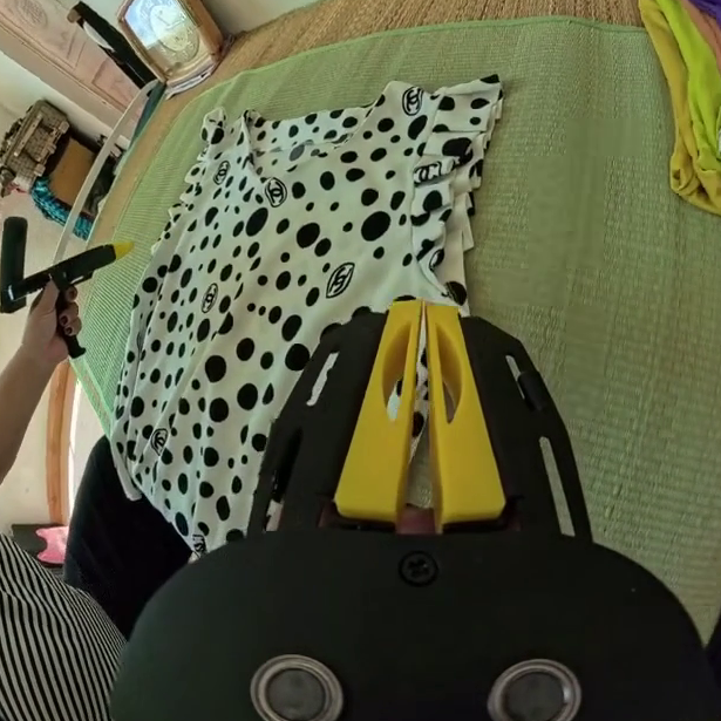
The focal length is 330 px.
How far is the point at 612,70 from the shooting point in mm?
158

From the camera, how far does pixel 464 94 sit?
214 mm

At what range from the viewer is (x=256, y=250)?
325mm

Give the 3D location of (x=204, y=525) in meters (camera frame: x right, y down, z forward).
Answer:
(-0.161, 0.168, 0.298)

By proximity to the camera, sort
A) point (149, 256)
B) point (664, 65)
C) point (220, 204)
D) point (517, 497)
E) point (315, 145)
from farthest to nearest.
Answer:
point (149, 256) > point (220, 204) > point (315, 145) > point (664, 65) > point (517, 497)

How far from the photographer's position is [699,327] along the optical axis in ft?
0.423

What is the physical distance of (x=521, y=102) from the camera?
7.83 inches

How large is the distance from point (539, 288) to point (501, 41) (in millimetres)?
292

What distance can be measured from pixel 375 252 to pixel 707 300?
9.61 inches

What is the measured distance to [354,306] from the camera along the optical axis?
0.252 meters

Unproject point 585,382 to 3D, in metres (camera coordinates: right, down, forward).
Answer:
(0.133, 0.017, 0.166)

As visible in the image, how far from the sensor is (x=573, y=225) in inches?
6.91

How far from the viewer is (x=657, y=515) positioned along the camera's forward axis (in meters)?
0.132

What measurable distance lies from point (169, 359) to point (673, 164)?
0.536m

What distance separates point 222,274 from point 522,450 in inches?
14.23

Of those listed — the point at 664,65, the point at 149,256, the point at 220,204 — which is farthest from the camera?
the point at 149,256

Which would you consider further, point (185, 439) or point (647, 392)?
point (185, 439)

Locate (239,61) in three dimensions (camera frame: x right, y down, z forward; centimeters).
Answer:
(-29.5, -61.1, 49.5)

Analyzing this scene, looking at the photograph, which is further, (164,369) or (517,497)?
(164,369)

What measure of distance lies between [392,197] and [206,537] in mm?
365

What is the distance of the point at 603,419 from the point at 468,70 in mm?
342

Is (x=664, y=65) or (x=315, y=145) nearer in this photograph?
(x=664, y=65)

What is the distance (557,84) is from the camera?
0.181 metres
